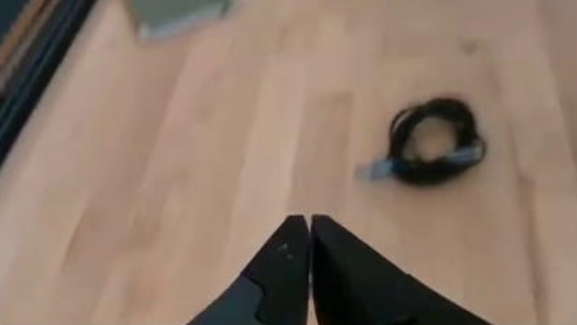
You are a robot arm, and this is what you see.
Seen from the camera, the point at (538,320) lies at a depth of 32.4 cm.
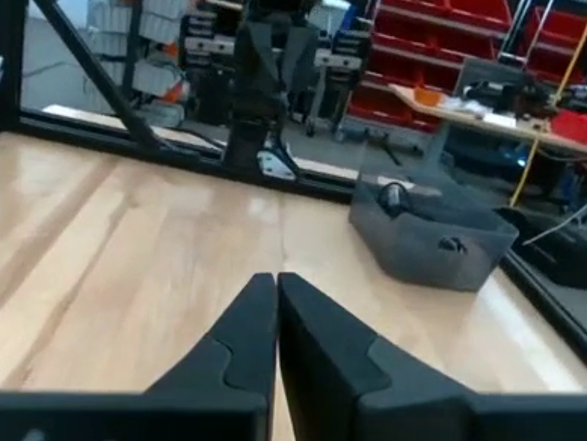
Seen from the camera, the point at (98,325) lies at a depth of 36.3 cm.
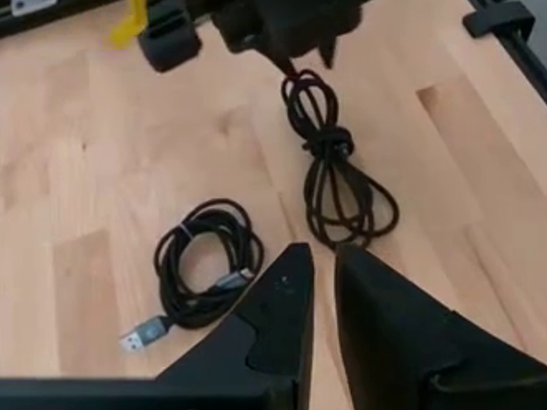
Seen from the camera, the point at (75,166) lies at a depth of 48.1 cm.
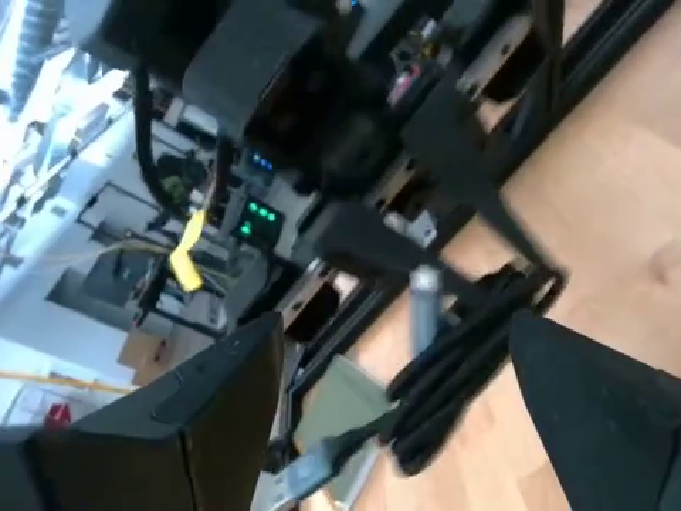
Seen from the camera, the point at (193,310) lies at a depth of 527.7 cm.
